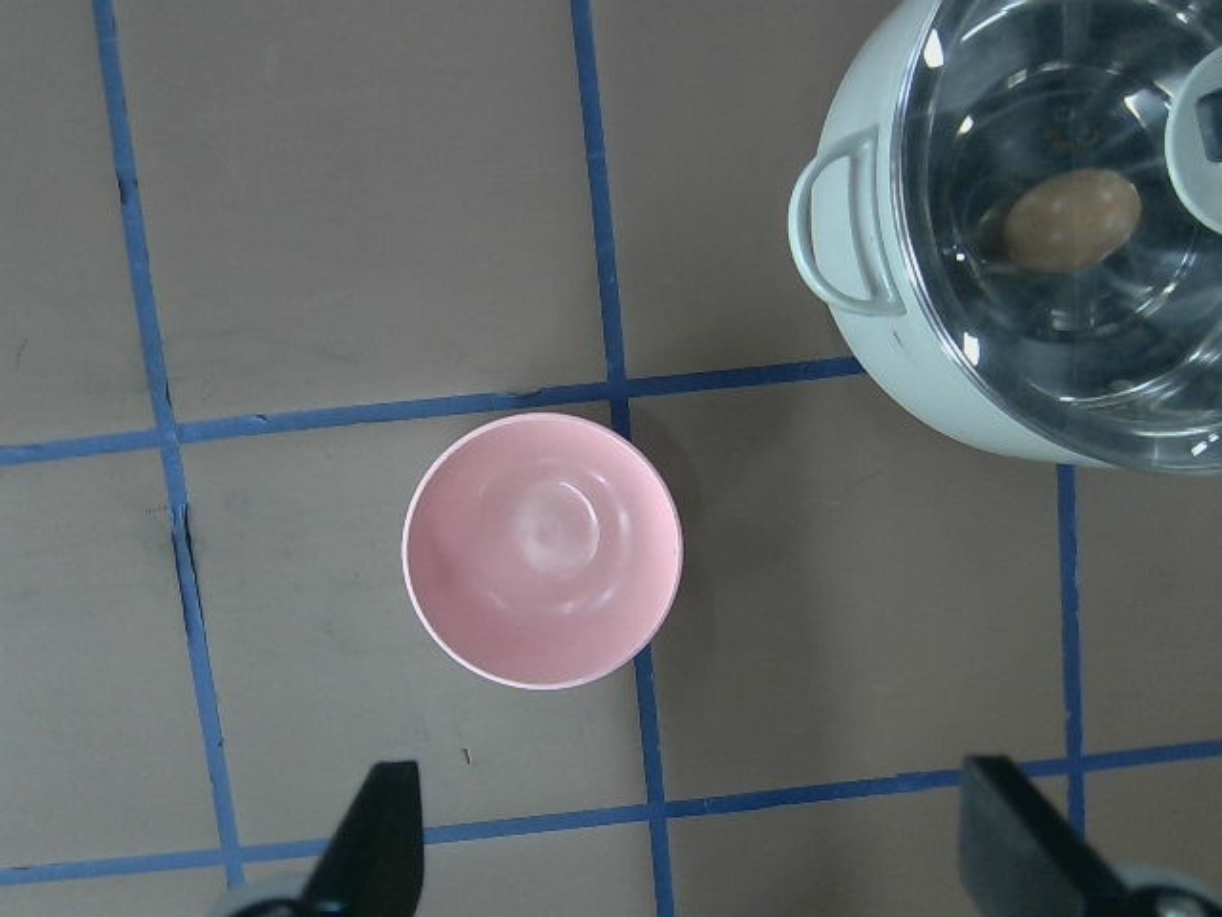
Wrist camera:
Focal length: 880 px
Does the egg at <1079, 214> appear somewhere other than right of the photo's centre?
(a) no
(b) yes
(a) no
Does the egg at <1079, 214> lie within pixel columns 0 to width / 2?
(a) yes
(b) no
(b) no
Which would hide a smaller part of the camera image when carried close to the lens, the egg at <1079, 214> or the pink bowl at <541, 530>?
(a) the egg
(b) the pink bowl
(a) the egg
